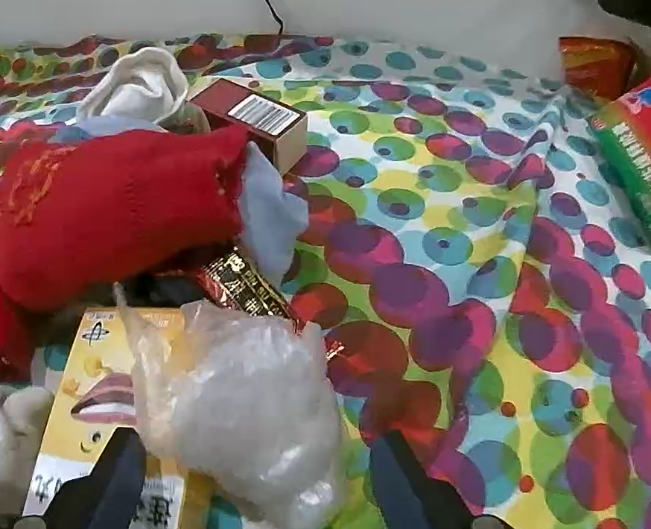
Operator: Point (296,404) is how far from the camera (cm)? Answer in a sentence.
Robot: From the lens, point (296,404) is about 10.3 centimetres away.
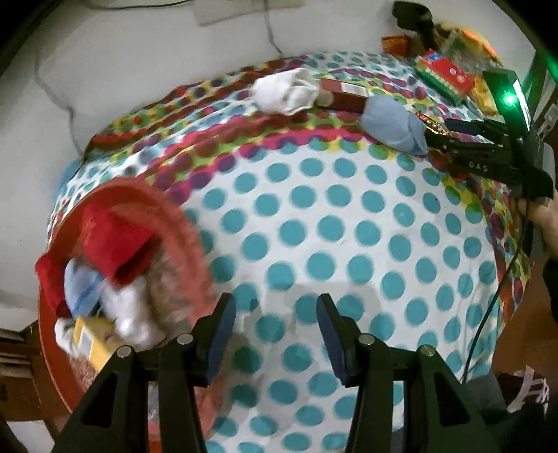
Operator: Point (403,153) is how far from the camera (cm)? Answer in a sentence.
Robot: From the lens, point (403,153) is about 20.0 centimetres away.
